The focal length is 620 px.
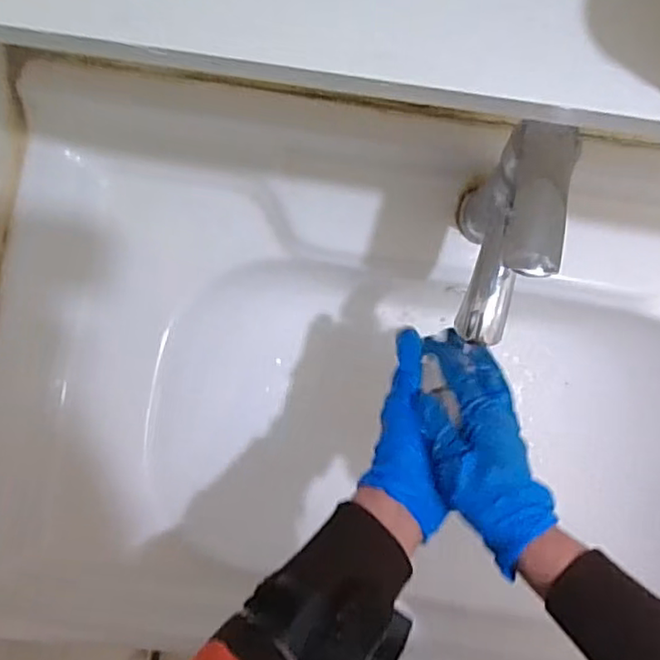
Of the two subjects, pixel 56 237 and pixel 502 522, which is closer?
pixel 502 522

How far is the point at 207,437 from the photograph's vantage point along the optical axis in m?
0.62

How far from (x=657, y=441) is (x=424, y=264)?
29.5cm

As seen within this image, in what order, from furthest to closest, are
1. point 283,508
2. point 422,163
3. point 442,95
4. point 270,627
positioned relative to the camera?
point 283,508
point 422,163
point 270,627
point 442,95

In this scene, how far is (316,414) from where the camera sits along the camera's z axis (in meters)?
0.67

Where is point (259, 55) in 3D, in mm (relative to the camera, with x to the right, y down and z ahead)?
(-30, -117, 271)

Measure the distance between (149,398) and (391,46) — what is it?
0.41m

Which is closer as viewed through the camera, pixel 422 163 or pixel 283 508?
pixel 422 163

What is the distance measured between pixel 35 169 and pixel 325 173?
25.7 centimetres

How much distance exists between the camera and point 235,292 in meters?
0.62

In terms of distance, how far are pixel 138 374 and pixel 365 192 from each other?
10.60 inches

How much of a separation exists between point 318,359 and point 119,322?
0.21m

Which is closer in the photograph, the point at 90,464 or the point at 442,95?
the point at 442,95

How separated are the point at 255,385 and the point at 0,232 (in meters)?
0.27

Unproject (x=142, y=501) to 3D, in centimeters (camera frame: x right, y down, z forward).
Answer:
(-17.5, 16.1, 57.5)

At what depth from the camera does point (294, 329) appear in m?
0.67

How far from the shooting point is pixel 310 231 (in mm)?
569

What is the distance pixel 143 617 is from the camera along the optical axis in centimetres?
55.4

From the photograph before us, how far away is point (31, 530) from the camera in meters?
0.54

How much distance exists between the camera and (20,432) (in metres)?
0.55

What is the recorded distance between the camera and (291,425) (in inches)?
26.18

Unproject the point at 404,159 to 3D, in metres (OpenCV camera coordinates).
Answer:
(0.065, -0.147, 0.545)

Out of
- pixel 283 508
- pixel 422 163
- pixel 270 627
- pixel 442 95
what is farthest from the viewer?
pixel 283 508
